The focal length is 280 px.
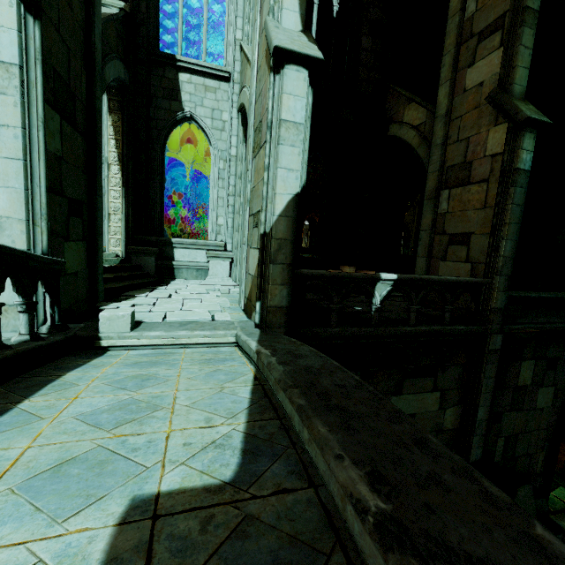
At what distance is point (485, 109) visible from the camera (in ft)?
24.1

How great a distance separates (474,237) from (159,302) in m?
8.37

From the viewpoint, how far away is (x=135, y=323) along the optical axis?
5398 mm

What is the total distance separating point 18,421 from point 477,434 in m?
9.54

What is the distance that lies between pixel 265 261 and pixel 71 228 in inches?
147

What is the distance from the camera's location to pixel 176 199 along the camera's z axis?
58.3 ft

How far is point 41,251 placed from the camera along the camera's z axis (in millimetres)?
4418

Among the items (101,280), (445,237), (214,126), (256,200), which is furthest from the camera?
(214,126)

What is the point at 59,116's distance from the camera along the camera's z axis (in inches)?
189

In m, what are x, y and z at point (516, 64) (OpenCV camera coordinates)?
(5.62, -5.24, 6.77)

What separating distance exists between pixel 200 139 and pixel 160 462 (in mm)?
19253

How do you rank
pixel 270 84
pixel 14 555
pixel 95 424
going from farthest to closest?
pixel 270 84, pixel 95 424, pixel 14 555

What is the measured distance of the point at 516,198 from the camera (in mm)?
6809

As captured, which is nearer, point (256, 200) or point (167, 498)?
point (167, 498)

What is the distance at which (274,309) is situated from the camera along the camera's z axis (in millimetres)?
5477

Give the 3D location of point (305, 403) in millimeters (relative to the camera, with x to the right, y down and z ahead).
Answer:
(170, 911, 2137)

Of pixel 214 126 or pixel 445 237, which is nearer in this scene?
pixel 445 237

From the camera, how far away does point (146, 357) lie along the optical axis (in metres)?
4.39

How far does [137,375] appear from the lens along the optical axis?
341cm

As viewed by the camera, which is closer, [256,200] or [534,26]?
[256,200]

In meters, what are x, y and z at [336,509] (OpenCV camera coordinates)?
(0.31, 1.29, 1.61)

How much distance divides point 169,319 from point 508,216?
8.16 metres

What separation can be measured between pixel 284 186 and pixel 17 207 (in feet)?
13.5
